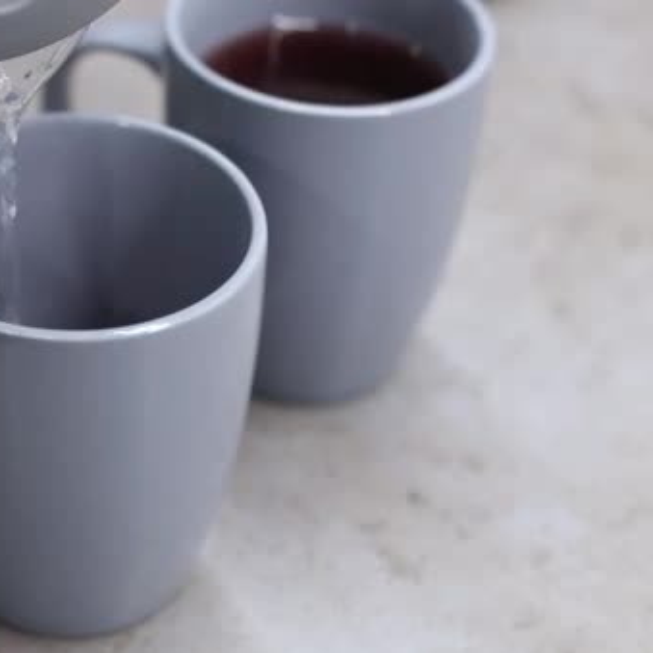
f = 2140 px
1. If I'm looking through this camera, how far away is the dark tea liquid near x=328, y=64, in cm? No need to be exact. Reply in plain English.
The dark tea liquid near x=328, y=64 is at a depth of 59cm.
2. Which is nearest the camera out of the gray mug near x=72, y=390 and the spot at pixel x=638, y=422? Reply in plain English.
Between the gray mug near x=72, y=390 and the spot at pixel x=638, y=422, the lens is nearest to the gray mug near x=72, y=390.
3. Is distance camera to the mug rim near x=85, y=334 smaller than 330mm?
No
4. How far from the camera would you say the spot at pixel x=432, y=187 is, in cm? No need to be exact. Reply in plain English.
In this image, the depth of the spot at pixel x=432, y=187 is roughly 54cm.
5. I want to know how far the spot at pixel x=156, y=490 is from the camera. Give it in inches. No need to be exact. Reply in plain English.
The distance from the camera to the spot at pixel x=156, y=490 is 19in.
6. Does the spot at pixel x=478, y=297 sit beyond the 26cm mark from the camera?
Yes
